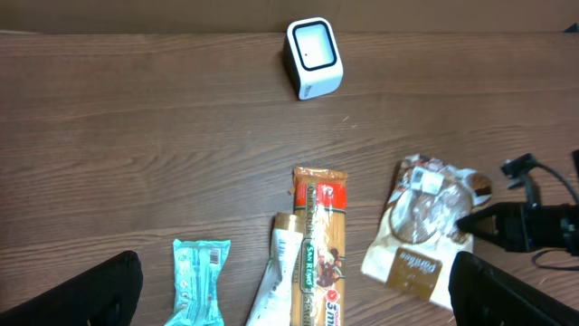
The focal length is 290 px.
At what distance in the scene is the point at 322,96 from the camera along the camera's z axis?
1.946 ft

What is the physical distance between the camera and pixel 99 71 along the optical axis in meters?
0.529

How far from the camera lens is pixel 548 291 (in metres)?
0.545

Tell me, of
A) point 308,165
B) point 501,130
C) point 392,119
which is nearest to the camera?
point 308,165

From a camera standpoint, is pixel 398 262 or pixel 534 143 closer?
pixel 398 262

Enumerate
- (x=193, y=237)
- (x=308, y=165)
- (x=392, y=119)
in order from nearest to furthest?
1. (x=193, y=237)
2. (x=308, y=165)
3. (x=392, y=119)

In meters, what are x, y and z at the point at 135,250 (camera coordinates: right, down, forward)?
(-0.240, 0.133, 0.450)

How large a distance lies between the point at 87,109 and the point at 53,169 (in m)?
0.114

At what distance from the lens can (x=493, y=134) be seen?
0.640 meters

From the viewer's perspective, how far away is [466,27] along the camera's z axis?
2.314ft

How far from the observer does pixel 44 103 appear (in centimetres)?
49.4

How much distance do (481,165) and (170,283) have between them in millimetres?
631

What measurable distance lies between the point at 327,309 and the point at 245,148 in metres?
0.297

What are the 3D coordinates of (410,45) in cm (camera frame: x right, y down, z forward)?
(27.7, -27.4, 67.7)

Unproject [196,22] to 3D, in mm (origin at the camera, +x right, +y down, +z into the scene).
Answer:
(-184, -278, 573)

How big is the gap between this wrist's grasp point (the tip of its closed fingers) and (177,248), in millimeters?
394

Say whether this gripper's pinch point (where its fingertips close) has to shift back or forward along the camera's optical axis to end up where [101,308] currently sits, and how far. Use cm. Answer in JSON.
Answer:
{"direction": "back", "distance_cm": 1.8}

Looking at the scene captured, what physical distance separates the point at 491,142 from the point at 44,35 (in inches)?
35.85

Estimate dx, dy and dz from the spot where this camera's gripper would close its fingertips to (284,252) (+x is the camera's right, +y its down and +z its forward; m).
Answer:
(-0.008, 0.096, 0.340)

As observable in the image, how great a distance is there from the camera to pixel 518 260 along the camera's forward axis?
554 mm

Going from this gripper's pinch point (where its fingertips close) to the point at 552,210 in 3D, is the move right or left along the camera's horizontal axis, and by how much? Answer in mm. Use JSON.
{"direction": "right", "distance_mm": 346}

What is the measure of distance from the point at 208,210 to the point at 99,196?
171mm

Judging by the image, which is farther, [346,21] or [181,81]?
[346,21]

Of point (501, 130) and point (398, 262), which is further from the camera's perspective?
point (501, 130)

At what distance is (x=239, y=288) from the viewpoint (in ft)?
1.504

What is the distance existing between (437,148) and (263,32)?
436mm

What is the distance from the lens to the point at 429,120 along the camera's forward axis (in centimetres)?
62.1
